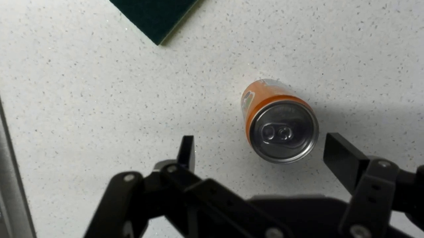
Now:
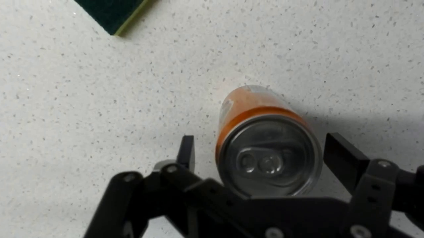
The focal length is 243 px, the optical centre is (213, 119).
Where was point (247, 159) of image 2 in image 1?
[269, 130]
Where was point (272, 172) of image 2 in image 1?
[285, 138]
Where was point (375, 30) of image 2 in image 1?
[361, 33]
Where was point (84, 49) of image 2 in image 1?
[134, 56]
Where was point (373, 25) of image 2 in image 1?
[359, 29]
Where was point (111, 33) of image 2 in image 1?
[156, 44]
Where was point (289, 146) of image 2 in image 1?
[296, 121]
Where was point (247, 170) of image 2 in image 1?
[268, 138]
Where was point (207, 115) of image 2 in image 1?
[230, 104]
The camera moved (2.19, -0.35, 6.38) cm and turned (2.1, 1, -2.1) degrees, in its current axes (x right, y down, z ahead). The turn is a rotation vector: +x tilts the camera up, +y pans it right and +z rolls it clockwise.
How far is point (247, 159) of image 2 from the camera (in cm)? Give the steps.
Match in image 1: (269, 130)
Lens distortion: small
With the camera's turn undone = (269, 130) rotated by (-2.1, -1, 2.1) degrees = (264, 141)
Shift in y = 141 - 159 = -18 px
Pixels from centre = 141 - 119 = 22 px
Depth = (focal length * move down - pixels from centre * move ahead) / shift = (243 * (-0.35) - 22 * 6.38) / (-18) = (-85.05 - 140.36) / (-18) = -225.41 / (-18) = 12.5 cm
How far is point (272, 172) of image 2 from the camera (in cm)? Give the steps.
Match in image 1: (285, 138)
Lens distortion: small
With the camera's turn undone = (285, 138) rotated by (-2.1, -1, 2.1) degrees = (280, 149)
Shift in y = 149 - 172 = -23 px
Pixels from centre = 149 - 119 = 30 px
Depth = (focal length * move down - pixels from centre * move ahead) / shift = (243 * (-0.35) - 30 * 6.38) / (-23) = (-85.05 - 191.4) / (-23) = -276.45 / (-23) = 12.0 cm
